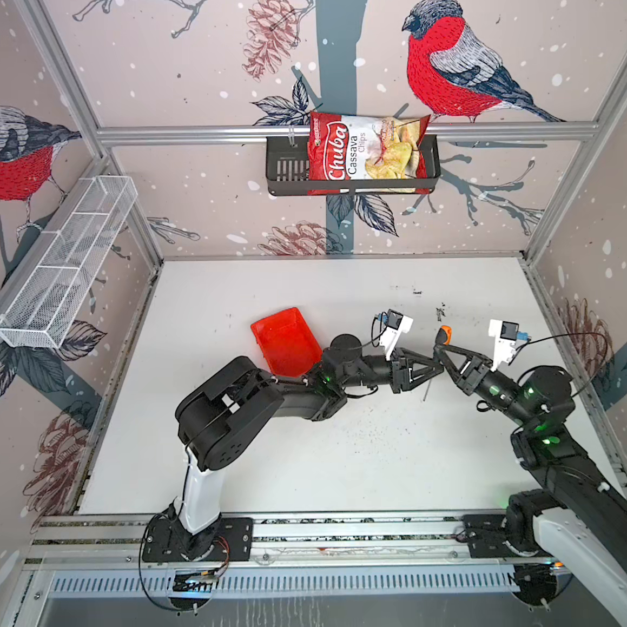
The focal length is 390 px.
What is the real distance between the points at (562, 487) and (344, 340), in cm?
38.4
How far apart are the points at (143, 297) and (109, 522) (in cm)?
62.3
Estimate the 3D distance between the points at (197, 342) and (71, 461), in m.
0.370
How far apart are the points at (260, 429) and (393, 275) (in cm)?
79.9
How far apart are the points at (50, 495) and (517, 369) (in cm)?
108.1
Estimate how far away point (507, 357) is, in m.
0.688
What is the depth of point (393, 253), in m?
1.261
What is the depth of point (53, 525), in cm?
78.0
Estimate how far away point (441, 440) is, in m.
0.867
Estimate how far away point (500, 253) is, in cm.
128.2
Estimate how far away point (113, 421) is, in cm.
91.3
